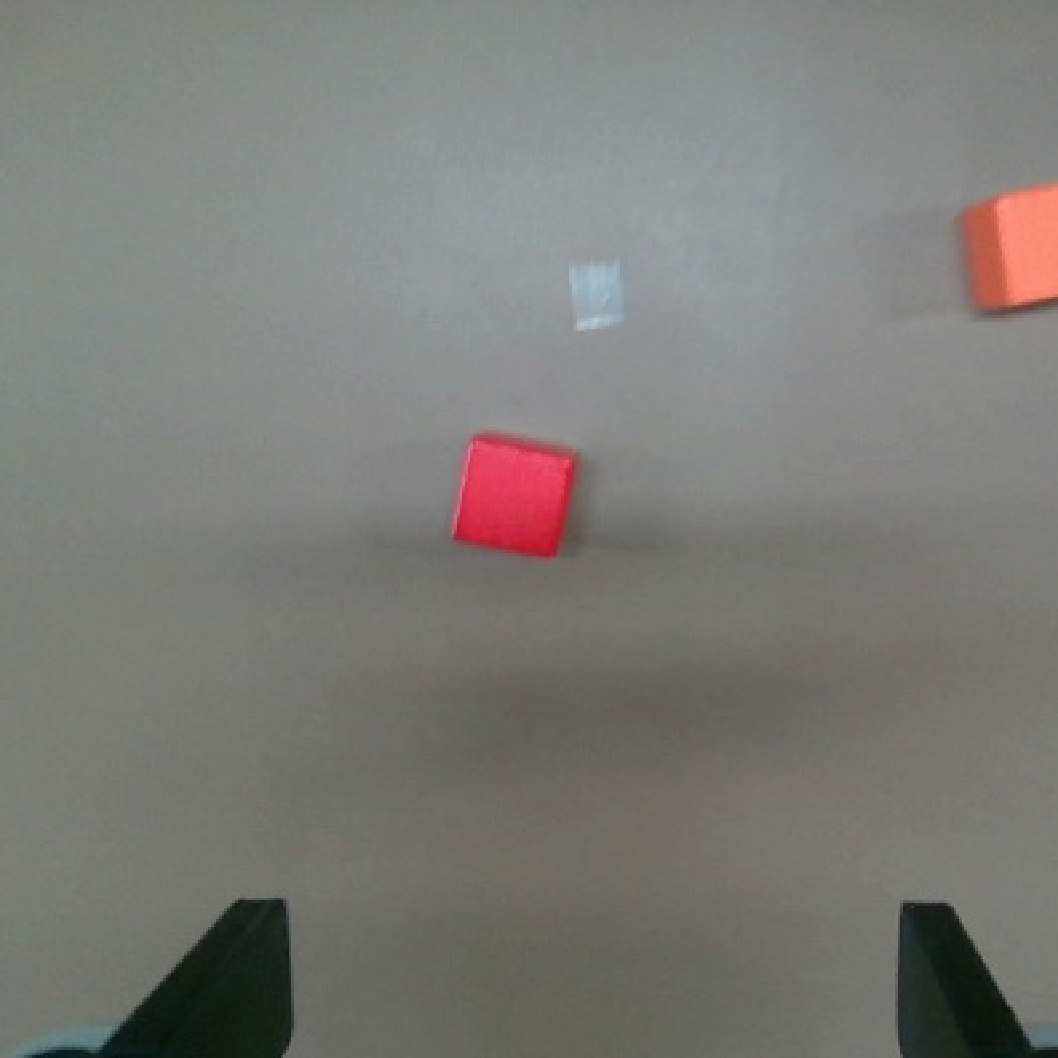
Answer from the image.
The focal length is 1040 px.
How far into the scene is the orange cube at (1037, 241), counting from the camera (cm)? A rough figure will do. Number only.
47
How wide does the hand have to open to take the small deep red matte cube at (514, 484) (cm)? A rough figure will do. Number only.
5
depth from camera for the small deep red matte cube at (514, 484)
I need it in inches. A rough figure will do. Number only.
19
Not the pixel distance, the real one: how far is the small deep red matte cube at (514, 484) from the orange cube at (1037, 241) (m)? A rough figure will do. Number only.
0.26
